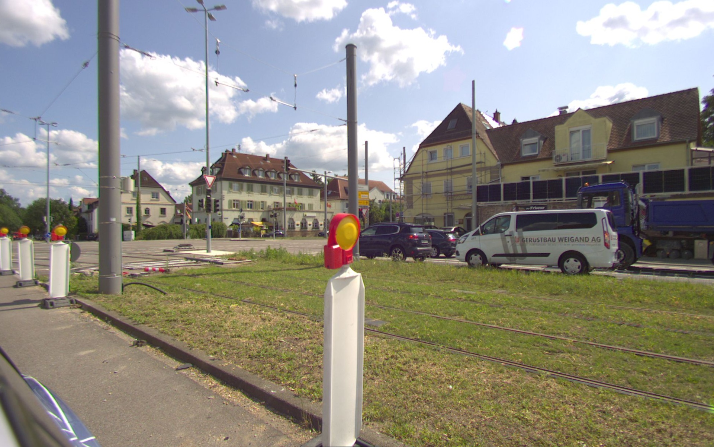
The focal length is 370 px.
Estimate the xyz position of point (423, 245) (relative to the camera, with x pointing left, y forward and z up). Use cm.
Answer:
(-289, 1499, -92)

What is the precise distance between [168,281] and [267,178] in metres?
63.2

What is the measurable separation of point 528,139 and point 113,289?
1130 inches

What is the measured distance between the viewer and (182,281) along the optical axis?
35.1 feet

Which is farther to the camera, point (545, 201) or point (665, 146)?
point (545, 201)

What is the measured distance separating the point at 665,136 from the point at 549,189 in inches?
306

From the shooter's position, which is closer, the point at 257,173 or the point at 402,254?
the point at 402,254

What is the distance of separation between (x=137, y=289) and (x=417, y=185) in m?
29.5

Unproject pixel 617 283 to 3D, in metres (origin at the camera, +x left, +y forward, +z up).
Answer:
(-6.05, 8.44, -1.35)

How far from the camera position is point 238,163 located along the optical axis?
71.3 metres

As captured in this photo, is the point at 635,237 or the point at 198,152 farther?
the point at 198,152

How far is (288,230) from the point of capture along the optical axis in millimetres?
68530

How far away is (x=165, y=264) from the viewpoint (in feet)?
50.4

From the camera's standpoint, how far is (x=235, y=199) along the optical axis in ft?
217

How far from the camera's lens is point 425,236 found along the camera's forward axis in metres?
15.3

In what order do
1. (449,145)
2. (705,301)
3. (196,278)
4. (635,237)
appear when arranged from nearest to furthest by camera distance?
1. (705,301)
2. (196,278)
3. (635,237)
4. (449,145)

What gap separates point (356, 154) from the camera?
14.9 m

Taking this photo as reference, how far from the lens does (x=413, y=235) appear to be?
1488cm

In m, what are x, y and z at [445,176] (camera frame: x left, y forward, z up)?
(-8.45, 33.36, 4.02)

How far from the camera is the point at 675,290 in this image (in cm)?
791

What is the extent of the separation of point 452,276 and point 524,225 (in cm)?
311

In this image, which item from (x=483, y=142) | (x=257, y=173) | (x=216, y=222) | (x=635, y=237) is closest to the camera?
(x=635, y=237)

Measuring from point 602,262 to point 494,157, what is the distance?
21194 mm
